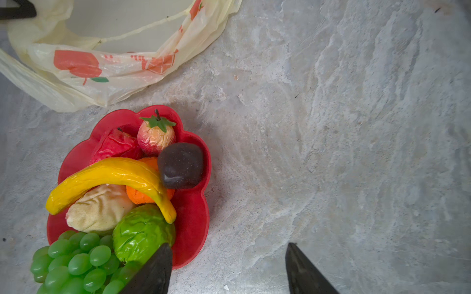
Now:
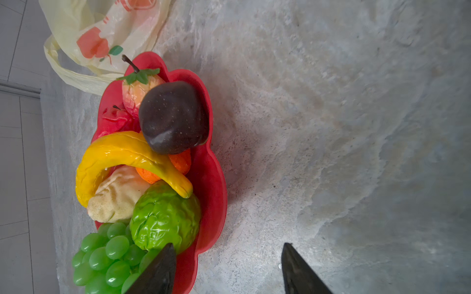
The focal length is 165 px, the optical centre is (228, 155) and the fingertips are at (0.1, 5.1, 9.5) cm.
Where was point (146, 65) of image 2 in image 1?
[165, 116]
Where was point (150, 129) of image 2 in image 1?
[169, 171]
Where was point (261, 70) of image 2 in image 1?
[241, 150]
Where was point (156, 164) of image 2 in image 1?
[159, 193]
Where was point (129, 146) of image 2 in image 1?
[144, 176]
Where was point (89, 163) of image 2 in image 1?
[95, 176]
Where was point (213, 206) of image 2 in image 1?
[186, 234]
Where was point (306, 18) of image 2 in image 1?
[271, 134]
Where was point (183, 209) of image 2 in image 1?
[166, 232]
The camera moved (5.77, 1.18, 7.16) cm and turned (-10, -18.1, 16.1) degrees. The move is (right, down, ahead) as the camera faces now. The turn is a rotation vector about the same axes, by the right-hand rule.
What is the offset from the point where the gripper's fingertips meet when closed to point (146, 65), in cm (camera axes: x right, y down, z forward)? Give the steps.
Same point in image 1: (165, 116)
Lens distortion: small
Without the rotation = (165, 116) rotated by (10, 18.1, -16.1) degrees = (206, 100)
Parallax in x = 206 - 146 = 60 px
Pixels from centre = 206 - 228 = -22 px
Depth = (focal length * move right - pixels from centre * move ahead) / parallax = (165 * 5.77 - (-22) * 7.16) / 60 = (952.05 - (-157.52)) / 60 = 1109.57 / 60 = 18.5 cm
Right of the camera ≈ -9.1 cm
Down from the camera ≈ -9.5 cm
Offset = (right, down, depth) - fingertips = (-9.1, -9.5, 18.5) - (0.1, 5.1, 9.5) = (-9.2, -14.6, 9.0) cm
Is that point where the fingertips would close? no
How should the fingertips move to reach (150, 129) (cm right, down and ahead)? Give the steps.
Same point in image 1: (169, 171)
Lens distortion: small
Without the rotation = (169, 171) rotated by (10, 18.1, -16.1) degrees = (225, 150)
Parallax in x = 225 - 150 = 75 px
Pixels from centre = 225 - 228 = -3 px
Depth = (focal length * move right - pixels from centre * move ahead) / parallax = (165 * 5.77 - (-3) * 7.16) / 75 = (952.05 - (-21.48)) / 75 = 973.53 / 75 = 13.0 cm
Right of the camera ≈ -6.1 cm
Down from the camera ≈ -1.9 cm
Offset = (right, down, depth) - fingertips = (-6.1, -1.9, 13.0) - (0.1, 5.1, 9.5) = (-6.2, -7.0, 3.5) cm
Is that point where the fingertips would close? no
